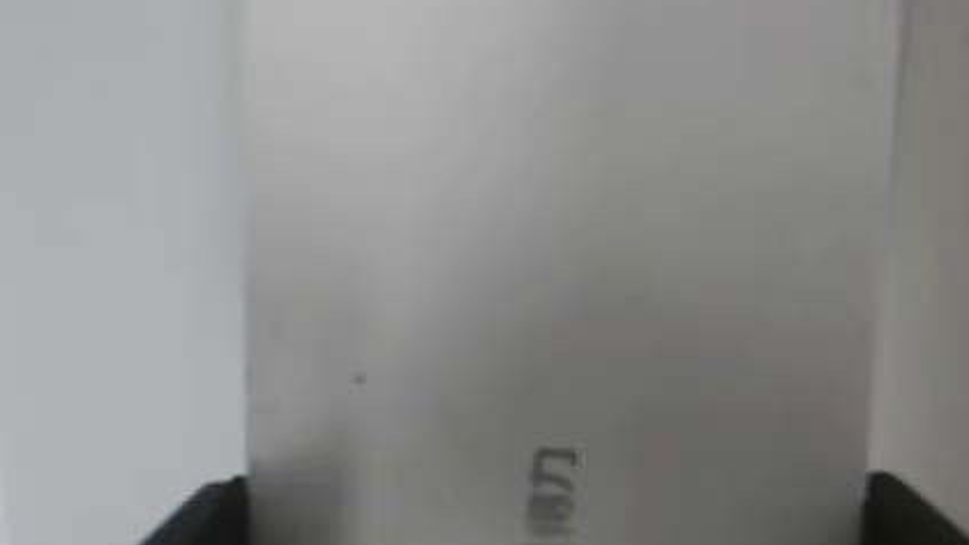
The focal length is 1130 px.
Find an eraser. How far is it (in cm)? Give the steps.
Position in the image: (566, 384)
Opposite edges: (250, 357), (870, 357)
Size in the image = 870 - 250 = 620 px
Physical size ≈ 6.2 cm
Distance from the camera = focal length · physical size / size in the image = 1130 · 6.2 / 620 = 11.3 cm
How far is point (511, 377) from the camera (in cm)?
11.3
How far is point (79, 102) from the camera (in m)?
0.186
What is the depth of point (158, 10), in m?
0.182
